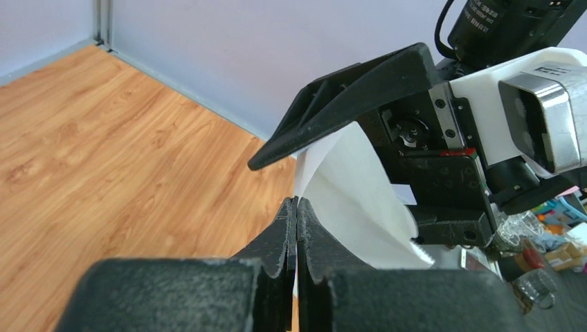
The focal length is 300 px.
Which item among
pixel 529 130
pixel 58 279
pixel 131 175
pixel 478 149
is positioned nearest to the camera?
pixel 529 130

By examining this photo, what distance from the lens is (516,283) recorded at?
1113mm

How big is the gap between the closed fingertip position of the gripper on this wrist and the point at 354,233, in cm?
3.9

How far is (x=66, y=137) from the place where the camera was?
0.550 meters

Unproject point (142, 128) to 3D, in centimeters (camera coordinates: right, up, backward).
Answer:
(-33.6, 8.6, -63.9)

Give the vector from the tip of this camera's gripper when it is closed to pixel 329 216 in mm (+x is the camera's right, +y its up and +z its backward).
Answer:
(17, -8, -10)

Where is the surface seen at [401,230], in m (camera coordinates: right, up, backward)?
(0.058, -0.035, -0.170)

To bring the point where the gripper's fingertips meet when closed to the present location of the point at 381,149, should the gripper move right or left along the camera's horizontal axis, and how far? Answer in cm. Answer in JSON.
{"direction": "right", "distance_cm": 5.9}

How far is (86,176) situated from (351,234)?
54.4cm

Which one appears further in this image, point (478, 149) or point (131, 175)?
point (131, 175)

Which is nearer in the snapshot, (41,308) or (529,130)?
(529,130)

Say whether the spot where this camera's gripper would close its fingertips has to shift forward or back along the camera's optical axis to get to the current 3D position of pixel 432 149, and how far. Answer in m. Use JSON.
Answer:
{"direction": "forward", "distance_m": 0.043}

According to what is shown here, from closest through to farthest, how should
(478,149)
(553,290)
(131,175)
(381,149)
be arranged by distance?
(478,149) → (381,149) → (131,175) → (553,290)

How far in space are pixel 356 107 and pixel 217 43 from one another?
658mm

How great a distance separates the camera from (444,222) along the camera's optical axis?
19.0 centimetres

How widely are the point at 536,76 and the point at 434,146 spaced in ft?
0.212

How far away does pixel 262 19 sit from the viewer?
0.663m

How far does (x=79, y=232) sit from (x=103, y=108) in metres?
0.284

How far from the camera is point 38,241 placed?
43.7 cm

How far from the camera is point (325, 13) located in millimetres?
628

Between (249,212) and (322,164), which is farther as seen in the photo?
(249,212)

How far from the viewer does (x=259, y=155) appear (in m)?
0.194

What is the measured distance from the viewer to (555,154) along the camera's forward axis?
129 mm

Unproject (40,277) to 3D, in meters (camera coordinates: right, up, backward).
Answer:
(-0.360, -0.152, -0.413)

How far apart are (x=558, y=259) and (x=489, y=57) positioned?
3.464m

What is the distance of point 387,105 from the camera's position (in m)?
0.192

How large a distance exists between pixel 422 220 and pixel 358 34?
553mm
